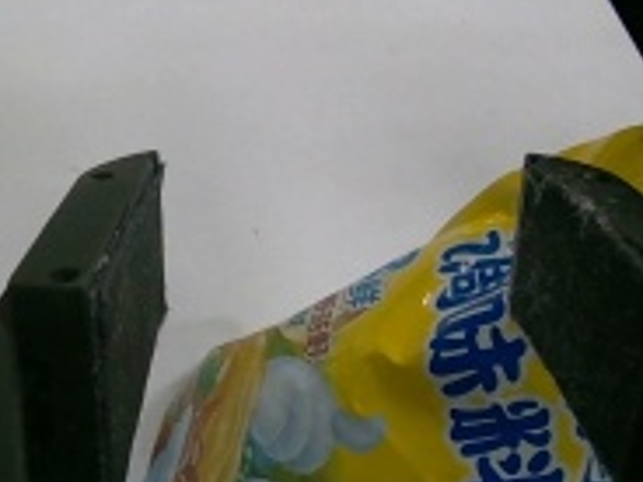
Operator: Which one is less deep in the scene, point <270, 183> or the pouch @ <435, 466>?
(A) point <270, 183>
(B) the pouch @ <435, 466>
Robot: B
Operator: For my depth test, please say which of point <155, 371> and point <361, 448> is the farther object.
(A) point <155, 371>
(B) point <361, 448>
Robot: A
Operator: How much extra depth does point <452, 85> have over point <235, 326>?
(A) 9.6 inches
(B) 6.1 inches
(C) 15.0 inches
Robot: B
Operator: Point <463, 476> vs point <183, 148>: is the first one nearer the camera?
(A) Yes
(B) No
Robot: A
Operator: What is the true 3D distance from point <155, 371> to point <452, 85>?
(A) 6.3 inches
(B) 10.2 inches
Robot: B
